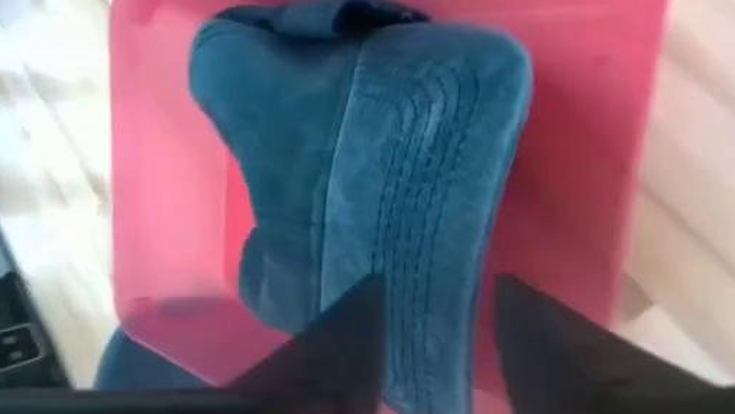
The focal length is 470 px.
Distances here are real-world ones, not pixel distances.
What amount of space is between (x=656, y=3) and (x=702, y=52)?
24 millimetres

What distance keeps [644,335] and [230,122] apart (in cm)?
17.7

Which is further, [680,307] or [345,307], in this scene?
[680,307]

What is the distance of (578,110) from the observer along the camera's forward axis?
18.0 centimetres

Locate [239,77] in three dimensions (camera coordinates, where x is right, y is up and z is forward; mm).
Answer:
(-46, 47, 174)

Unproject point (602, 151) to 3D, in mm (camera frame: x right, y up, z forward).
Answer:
(91, 22, 175)

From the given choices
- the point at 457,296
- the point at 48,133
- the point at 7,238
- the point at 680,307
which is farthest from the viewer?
the point at 7,238

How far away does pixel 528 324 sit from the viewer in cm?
8.0

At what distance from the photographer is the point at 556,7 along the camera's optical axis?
0.597 feet

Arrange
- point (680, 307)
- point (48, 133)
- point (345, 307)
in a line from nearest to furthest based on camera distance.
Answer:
point (345, 307), point (680, 307), point (48, 133)

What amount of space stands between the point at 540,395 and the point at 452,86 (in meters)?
0.08

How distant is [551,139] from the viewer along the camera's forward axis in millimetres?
186

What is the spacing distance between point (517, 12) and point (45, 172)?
47.1 cm

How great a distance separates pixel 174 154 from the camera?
0.27 m

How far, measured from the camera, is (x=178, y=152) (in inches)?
10.76

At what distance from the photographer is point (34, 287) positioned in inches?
20.35

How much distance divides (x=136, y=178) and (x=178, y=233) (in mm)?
41

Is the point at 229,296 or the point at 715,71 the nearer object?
the point at 715,71

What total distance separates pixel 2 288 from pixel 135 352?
0.35 meters

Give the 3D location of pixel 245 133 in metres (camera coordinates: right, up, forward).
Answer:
(-0.044, 0.026, 0.173)

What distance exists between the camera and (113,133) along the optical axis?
0.25 metres

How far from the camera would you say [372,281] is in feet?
0.32

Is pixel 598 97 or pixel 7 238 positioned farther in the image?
pixel 7 238
